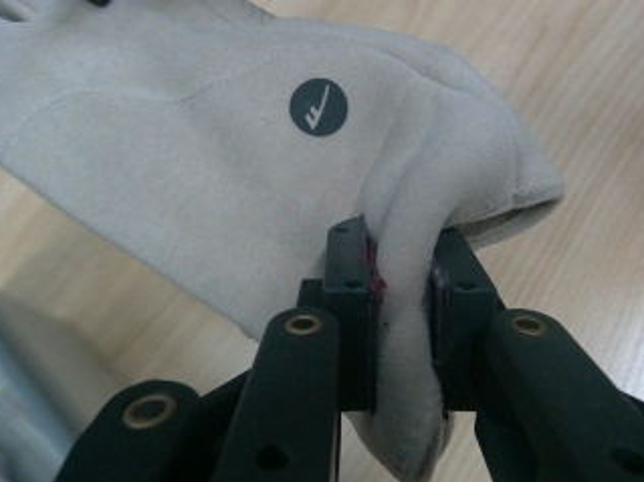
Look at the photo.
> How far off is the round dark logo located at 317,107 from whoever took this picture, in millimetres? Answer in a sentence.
Seen from the camera, the round dark logo located at 317,107 lies at a depth of 111 mm.
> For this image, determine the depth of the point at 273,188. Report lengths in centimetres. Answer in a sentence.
In camera coordinates, the point at 273,188 has a depth of 11.0 cm.
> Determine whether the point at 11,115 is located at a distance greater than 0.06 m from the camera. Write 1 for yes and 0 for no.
1
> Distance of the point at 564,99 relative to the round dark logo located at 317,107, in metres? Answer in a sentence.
A string stretched from the round dark logo located at 317,107 to the point at 564,99 would measure 0.191 m.
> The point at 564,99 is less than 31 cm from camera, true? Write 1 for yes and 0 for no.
1
